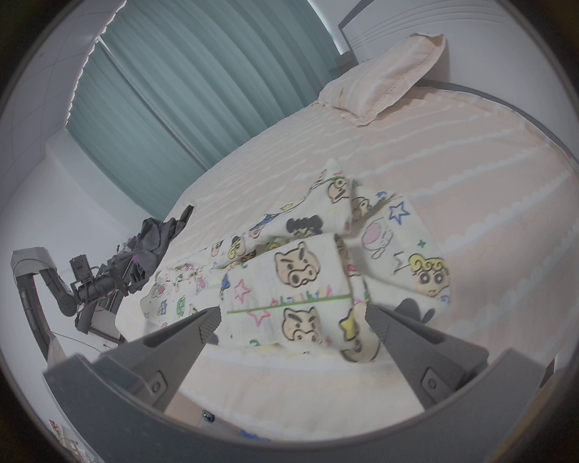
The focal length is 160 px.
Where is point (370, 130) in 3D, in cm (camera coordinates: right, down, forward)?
(19.2, -24.1, 30.3)

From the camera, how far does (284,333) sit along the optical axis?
131 millimetres

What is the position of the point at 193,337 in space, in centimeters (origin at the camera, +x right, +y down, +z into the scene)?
(-4.6, 5.0, 5.8)

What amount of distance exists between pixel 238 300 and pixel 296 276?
0.080 metres

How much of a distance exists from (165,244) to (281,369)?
2.312 ft

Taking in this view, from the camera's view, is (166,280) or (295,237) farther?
(166,280)

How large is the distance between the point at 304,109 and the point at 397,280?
3.658 feet

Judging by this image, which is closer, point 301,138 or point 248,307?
point 248,307

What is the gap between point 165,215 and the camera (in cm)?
207.2

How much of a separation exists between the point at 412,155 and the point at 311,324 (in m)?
0.283

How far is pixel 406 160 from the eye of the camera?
19.7cm

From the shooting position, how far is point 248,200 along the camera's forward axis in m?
0.384

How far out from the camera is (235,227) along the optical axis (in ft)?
1.100

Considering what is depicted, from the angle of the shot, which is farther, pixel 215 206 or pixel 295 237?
pixel 215 206

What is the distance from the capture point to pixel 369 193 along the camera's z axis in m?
0.171

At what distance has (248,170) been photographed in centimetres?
56.1

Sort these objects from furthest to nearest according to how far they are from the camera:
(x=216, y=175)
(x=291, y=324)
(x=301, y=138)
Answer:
(x=216, y=175)
(x=301, y=138)
(x=291, y=324)

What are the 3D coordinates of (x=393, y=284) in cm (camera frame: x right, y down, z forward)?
(9.2, 4.6, 11.7)

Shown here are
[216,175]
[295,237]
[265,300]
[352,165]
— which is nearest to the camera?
[265,300]

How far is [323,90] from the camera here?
663 millimetres

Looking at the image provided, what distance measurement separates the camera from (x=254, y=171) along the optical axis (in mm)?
511

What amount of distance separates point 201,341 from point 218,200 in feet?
1.768

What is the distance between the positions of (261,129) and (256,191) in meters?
1.311
